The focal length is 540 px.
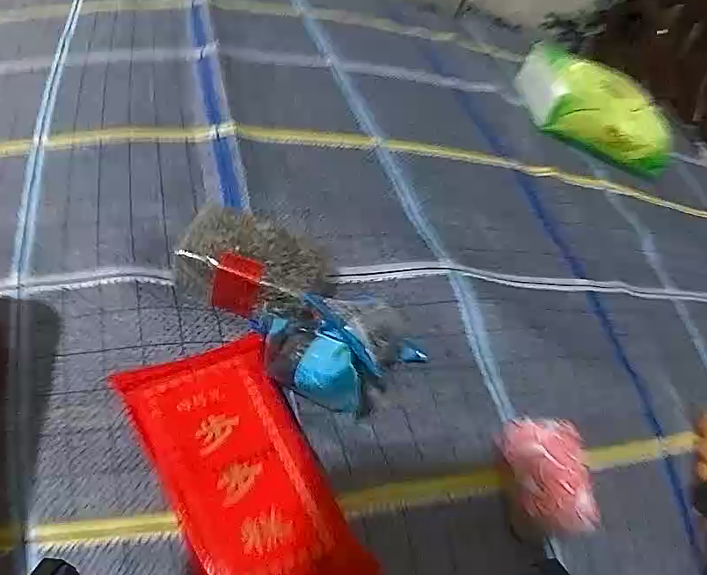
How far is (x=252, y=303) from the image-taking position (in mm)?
221

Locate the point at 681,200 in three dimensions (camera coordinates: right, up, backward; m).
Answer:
(0.333, 0.107, -0.480)

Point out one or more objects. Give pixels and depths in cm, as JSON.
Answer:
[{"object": "red packet", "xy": [248, 487], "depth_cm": 17.0}, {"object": "plaid cloth", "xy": [481, 210], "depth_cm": 33.2}]

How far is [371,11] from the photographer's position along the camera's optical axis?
514 mm

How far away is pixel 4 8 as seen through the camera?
376 millimetres

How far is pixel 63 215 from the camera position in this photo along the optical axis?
238 mm

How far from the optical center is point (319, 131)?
334mm

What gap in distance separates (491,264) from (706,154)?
94.5 centimetres

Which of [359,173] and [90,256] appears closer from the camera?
[90,256]

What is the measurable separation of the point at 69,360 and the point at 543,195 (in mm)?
321

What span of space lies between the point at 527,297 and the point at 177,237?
18.7 cm

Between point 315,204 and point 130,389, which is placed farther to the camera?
point 315,204

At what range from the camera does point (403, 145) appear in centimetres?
35.2

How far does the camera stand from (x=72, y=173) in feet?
0.845

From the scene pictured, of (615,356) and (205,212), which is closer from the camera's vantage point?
(205,212)

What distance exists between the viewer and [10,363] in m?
0.183

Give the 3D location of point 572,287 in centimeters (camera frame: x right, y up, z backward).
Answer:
(13.4, 0.5, -31.4)

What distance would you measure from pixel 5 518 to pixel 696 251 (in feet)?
1.727
